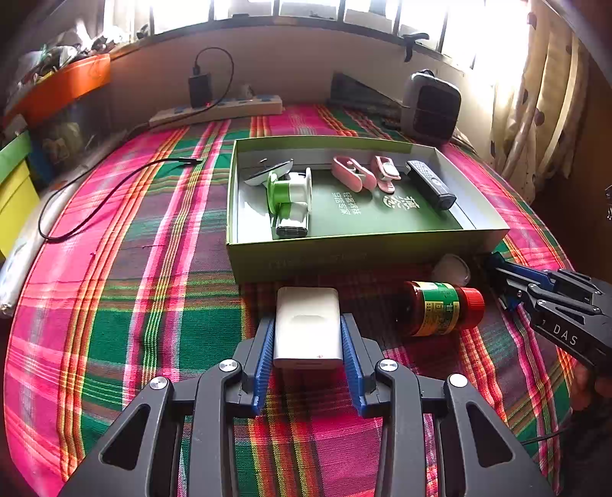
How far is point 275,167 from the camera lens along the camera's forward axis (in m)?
0.183

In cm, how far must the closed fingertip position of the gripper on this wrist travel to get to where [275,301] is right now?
2.2

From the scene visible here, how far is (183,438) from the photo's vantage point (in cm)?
8.2

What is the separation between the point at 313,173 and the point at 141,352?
21.5 cm

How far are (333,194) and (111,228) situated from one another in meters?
0.216

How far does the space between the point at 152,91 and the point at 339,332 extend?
0.593m

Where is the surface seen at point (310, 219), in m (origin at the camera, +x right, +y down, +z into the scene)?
(0.004, -0.032, 0.184)

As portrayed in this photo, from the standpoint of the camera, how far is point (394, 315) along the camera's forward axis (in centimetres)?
13.8

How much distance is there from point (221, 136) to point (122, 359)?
30.7cm

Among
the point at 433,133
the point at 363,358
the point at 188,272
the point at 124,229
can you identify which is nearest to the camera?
the point at 363,358

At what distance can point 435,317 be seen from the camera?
10.9cm

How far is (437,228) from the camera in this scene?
0.642ft

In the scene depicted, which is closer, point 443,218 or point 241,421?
point 241,421

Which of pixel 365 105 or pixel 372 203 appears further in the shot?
pixel 365 105

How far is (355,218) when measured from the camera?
189 mm

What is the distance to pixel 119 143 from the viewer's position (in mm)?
313

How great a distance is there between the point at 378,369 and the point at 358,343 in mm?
19

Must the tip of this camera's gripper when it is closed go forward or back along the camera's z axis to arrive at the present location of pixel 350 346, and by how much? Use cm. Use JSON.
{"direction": "back", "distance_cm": 3.9}

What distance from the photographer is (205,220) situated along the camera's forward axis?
7.01 inches

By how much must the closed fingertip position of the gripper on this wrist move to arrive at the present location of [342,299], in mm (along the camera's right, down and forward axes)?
(23, -11, 13)

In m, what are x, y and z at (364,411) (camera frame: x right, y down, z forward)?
(0.019, 0.049, 0.063)

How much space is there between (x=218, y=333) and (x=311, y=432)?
74 millimetres

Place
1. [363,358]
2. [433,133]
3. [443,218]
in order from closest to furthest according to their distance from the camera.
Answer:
[363,358] → [443,218] → [433,133]

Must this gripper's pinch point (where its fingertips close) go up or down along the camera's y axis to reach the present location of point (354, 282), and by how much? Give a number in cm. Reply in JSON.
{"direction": "up", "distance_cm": 2.0}

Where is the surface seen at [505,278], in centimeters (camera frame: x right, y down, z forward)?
(16.3, 1.5, 14.0)

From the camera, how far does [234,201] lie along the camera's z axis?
167 millimetres

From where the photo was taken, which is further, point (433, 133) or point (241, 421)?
point (433, 133)
